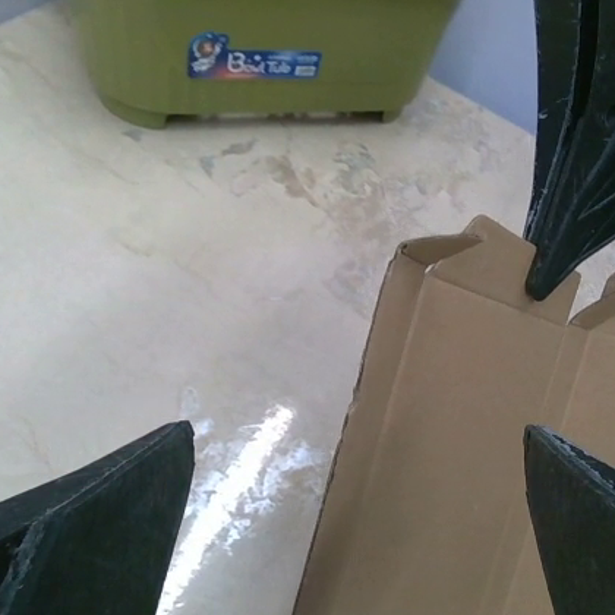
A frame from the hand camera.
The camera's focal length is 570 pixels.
1. If the camera turned away from the box seen at 425,589 by mistake, from which edge of the view would the box seen at 425,589 leave, right or left?
Options: right | left
right
2. Which side edge of the image, right or left, would the green bin seen at 167,50 reach if pushed sideways along the longest route out?
Options: right | left
right
3. If the image were cropped to keep only x >= width / 2, would the part of the green bin seen at 167,50 be cut out?
Options: yes | no
yes
4. If the goal is to get the box seen at 425,589 nearer the photo's vertical midline, should I tap its left or right side?
Options: right | left
right
